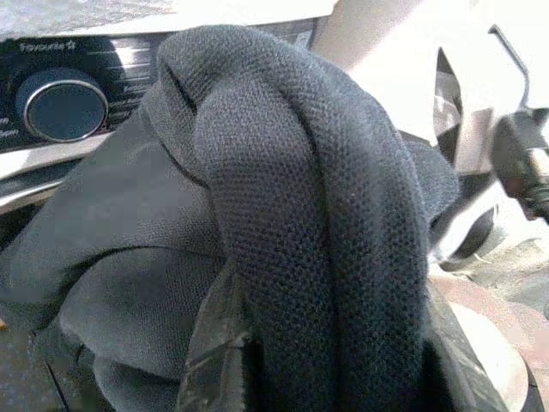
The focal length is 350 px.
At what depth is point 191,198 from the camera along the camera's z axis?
0.332ft

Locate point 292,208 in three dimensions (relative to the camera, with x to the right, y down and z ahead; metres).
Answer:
(0.002, 0.001, 0.058)

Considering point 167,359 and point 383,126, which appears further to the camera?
point 167,359

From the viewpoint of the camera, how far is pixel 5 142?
9.96 inches

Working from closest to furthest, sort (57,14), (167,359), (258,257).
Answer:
(258,257) → (167,359) → (57,14)

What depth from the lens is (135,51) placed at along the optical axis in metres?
0.26

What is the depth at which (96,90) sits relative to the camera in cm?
24.7

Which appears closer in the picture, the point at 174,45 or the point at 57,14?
the point at 174,45

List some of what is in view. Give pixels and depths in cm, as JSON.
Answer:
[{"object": "garment", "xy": [292, 215], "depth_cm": 5.8}]

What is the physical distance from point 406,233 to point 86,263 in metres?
0.12

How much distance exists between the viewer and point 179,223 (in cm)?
10.3

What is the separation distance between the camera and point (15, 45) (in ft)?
0.70

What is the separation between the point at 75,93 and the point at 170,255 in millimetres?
196

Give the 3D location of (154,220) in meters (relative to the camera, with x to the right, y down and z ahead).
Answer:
(-0.038, 0.005, 0.107)

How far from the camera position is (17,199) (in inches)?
11.01

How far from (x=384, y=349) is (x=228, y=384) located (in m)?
0.03

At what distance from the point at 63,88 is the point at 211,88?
8.57 inches

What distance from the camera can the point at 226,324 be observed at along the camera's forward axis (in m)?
0.06
